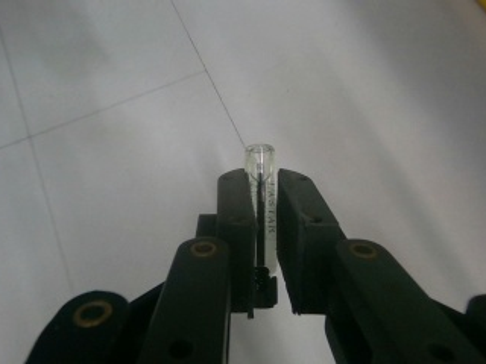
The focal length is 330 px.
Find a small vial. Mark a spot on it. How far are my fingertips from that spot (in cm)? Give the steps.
Where the fingertips would meet: pixel (257, 200), depth ≈ 11.2 cm
Small vial: pixel (260, 152), depth ≈ 8.9 cm
Ahead = object depth − fingertip depth = 8.9 − 11.2 = -2.3 cm
Right of the fingertips ≈ -0.1 cm
Down from the fingertips ≈ -1.4 cm
Distance = √(ahead² + right² + down²) = √((-2.3)² + (-0.1)² + (-1.4)²) = 2.7 cm
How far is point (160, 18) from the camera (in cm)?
18.1
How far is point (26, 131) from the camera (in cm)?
15.9
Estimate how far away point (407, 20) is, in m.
0.18
